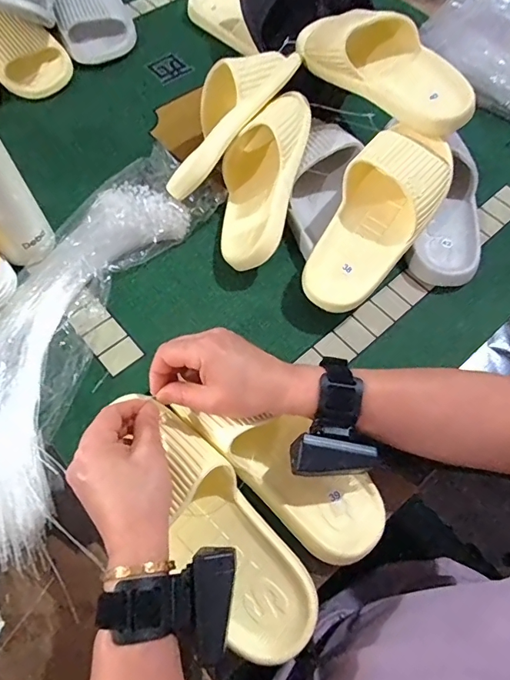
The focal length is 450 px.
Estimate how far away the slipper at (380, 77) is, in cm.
54.7
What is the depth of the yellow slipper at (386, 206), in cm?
50.0
